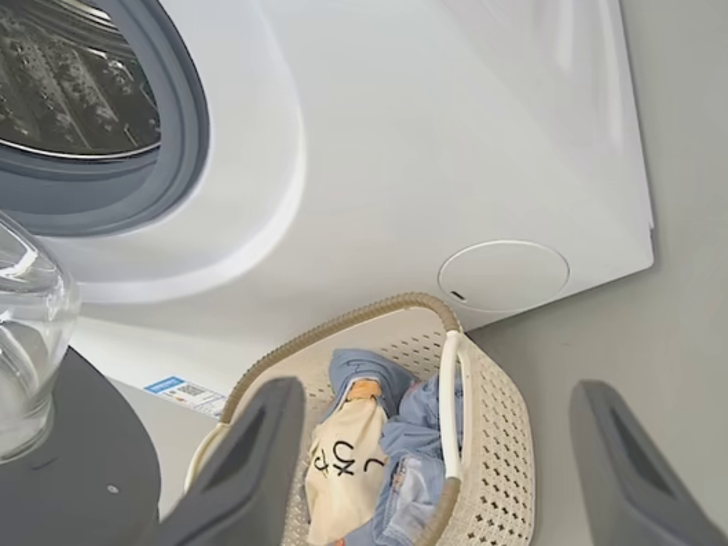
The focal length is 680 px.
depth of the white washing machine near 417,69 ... 40.9 cm
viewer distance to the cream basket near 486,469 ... 47.1 cm
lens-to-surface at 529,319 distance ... 63.8 cm
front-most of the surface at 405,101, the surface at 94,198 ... the surface at 405,101
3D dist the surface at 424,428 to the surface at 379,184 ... 20.2 cm
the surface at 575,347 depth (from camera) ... 58.6 cm
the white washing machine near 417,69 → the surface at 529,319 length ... 30.8 cm
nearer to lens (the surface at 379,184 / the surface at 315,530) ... the surface at 379,184
